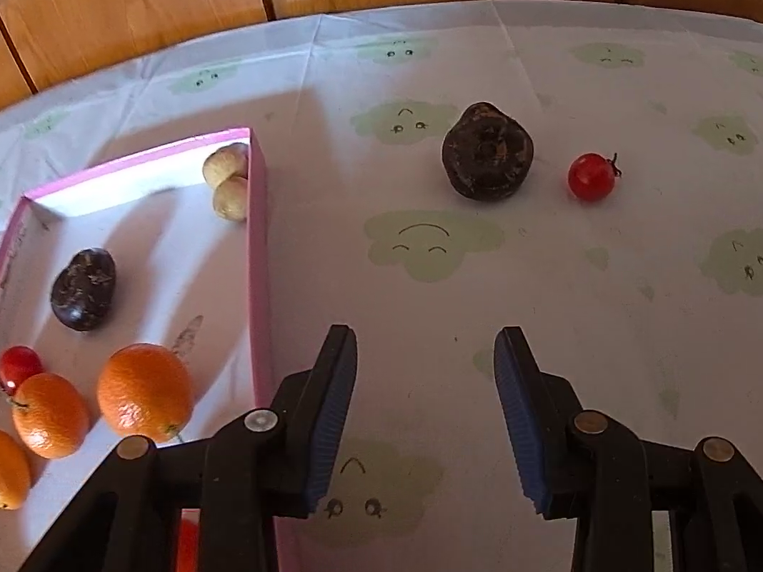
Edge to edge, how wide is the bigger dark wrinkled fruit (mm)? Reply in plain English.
The width of the bigger dark wrinkled fruit is 46 millimetres.
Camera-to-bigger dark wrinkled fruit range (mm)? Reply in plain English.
From the lens, the bigger dark wrinkled fruit is about 220 millimetres away.
